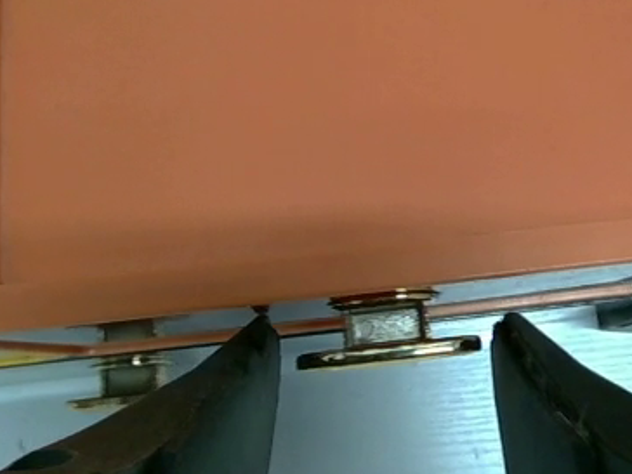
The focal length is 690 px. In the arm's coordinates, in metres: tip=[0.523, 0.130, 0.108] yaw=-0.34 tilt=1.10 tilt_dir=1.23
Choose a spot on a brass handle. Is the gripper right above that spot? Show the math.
Brass handle: pixel (388, 327)
Spot straight below the gripper: (383, 328)
Gap right in the picture ≈ 0.001 m
Gap up in the picture ≈ -0.002 m
Picture right, in the arm's axes = (cos(yaw), sin(yaw)) = (cos(-0.34), sin(-0.34)) = (0.943, -0.333)
Picture up, in the arm's axes = (-sin(yaw), cos(yaw)) = (0.333, 0.943)
Move = gap right × picture right + gap up × picture up = 0.001 × (0.943, -0.333) + (-0.002) × (0.333, 0.943) = (0.000, -0.002) m
Target = tip + move = (0.523, 0.130) + (0.000, -0.002) = (0.523, 0.128) m
Distance to move = √(0.000² + (-0.002)²) = 0.002 m
Lined up (within 0.02 m)? 0.002 < 0.02, so yes
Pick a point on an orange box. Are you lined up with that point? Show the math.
Orange box: pixel (349, 44)
Spot straight below the gripper: (383, 328)
Gap right in the picture ≈ -0.005 m
Gap up in the picture ≈ 0.048 m
Picture right, in the arm's axes = (cos(yaw), sin(yaw)) = (cos(-0.34), sin(-0.34)) = (0.943, -0.333)
Picture up, in the arm's axes = (-sin(yaw), cos(yaw)) = (0.333, 0.943)
Move = gap right × picture right + gap up × picture up = -0.005 × (0.943, -0.333) + 0.048 × (0.333, 0.943) = (0.011, 0.047) m
Target = tip + move = (0.523, 0.130) + (0.011, 0.047) = (0.534, 0.177) m
Distance to move = √(0.011² + 0.047²) = 0.048 m
Lined up (within 0.02 m)? 0.048 ≥ 0.02, so no
